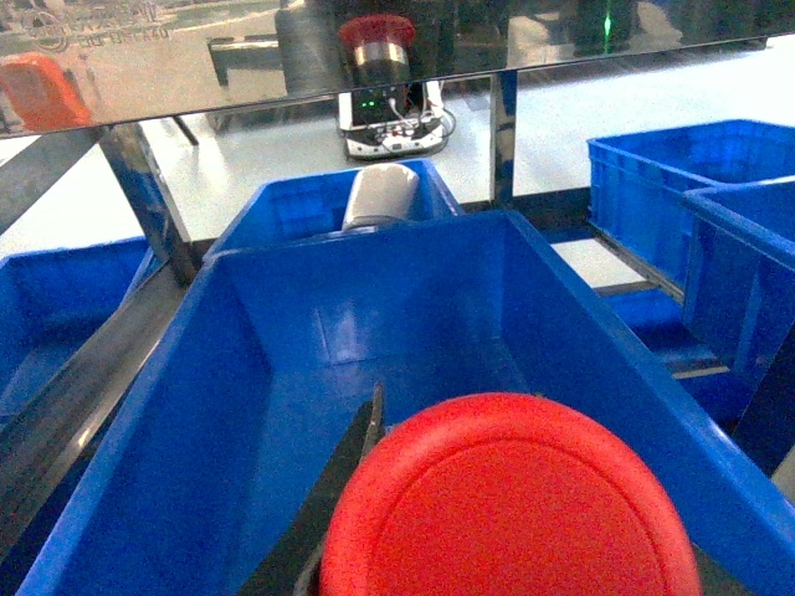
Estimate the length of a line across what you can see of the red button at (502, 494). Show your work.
Real size ~ 4.1 cm
Edge pixels: (342, 494), (666, 494)
Apparent size = 666 - 342 = 324 px
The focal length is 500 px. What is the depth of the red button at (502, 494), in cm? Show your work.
Distance from the camera = focal length * real size / apparent size = 500 * 4.1 / 324 = 6.3 cm
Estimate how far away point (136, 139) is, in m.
0.853
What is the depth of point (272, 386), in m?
0.621
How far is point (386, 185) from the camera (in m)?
0.879
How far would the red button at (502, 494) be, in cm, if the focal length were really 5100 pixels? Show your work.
Distance from the camera = focal length * real size / apparent size = 5100 * 4.1 / 324 = 64.5 cm
